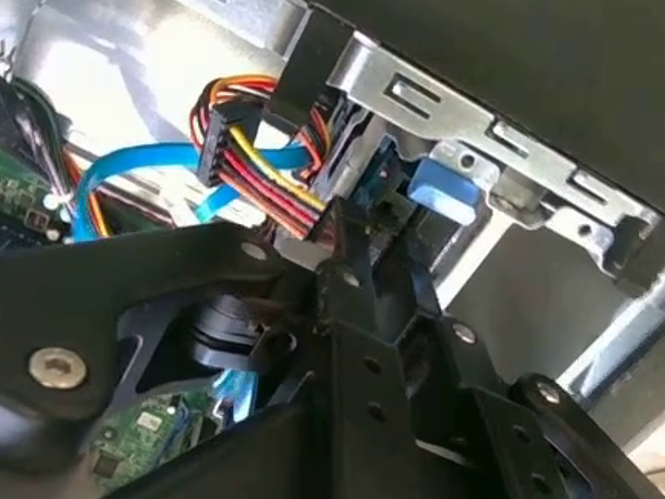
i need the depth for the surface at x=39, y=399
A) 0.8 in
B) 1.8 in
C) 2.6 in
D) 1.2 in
C) 2.6 in

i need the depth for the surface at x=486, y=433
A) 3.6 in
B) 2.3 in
A) 3.6 in

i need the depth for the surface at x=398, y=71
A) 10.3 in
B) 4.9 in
B) 4.9 in

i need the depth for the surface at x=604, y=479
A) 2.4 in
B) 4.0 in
B) 4.0 in

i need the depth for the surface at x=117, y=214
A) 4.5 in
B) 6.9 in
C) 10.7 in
C) 10.7 in

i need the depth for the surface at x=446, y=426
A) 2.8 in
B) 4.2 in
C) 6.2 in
B) 4.2 in

